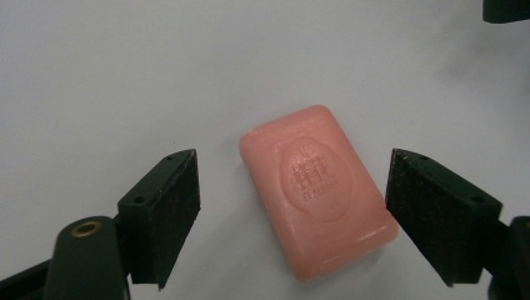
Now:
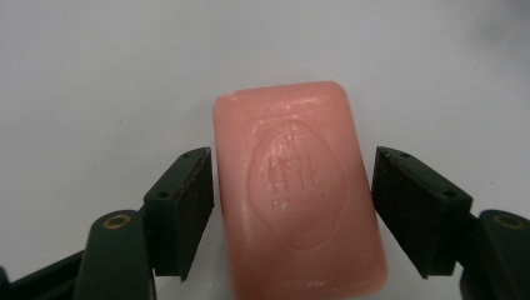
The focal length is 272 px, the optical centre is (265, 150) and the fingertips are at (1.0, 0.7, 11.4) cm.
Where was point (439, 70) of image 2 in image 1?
[416, 98]
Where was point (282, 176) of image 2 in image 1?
[305, 176]
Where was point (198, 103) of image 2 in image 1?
[225, 141]
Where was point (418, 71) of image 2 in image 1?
[398, 99]
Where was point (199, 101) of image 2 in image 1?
[226, 140]
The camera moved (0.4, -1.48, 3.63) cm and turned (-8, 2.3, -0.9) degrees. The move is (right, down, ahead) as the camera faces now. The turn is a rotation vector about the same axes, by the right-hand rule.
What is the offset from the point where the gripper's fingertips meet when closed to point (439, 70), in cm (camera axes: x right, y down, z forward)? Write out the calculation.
Match in image 1: (416, 98)
Lens distortion: small
Corrected for the turn = (416, 98) rotated by (8, -2.3, 0.9) degrees = (408, 61)
Disparity in x = 408 − 439 = -31 px
Pixels from centre = 408 − 265 = 143 px
Depth = (focal length × move right − pixels from centre × move ahead) ÷ disparity = (272 × 0.4 − 143 × 3.63) ÷ (-31) = (108.8 − 519.09) ÷ (-31) = -410.29 ÷ (-31) = 13.2 cm
Right of the camera = (x − centre x) × depth ÷ focal length = (439 − 265) × 13.2 ÷ 272 = 8.4 cm
Down from the camera = (y − centre y) × depth ÷ focal length = (70 − 150) × 13.2 ÷ 272 = -3.9 cm
Offset = (right, down, depth) − fingertips = (8.4, -3.9, 13.2) − (1.0, 0.7, 11.4) = (7.4, -4.6, 1.8) cm
Between the fingers? no
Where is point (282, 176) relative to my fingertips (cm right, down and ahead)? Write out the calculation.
Match in image 1: (305, 176)
Lens distortion: small
Corrected for the turn = (305, 176) rotated by (8, -2.3, 0.9) degrees = (294, 138)
Disparity in y = 138 − 176 = -38 px
Pixels from centre = 138 − 150 = -12 px
Depth = (focal length × move down − pixels from centre × move ahead) ÷ disparity = (272 × (-1.48) − (-12) × 3.63) ÷ (-38) = (-402.56 − (-43.56)) ÷ (-38) = -359 ÷ (-38) = 9.4 cm
Right of the camera = (x − centre x) × depth ÷ focal length = (282 − 265) × 9.4 ÷ 272 = 0.6 cm
Down from the camera = (y − centre y) × depth ÷ focal length = (176 − 150) × 9.4 ÷ 272 = 0.9 cm
Offset = (right, down, depth) − fingertips = (0.6, 0.9, 9.4) − (1.0, 0.7, 11.4) = (-0.4, 0.2, -2.0) cm
Between the fingers? yes
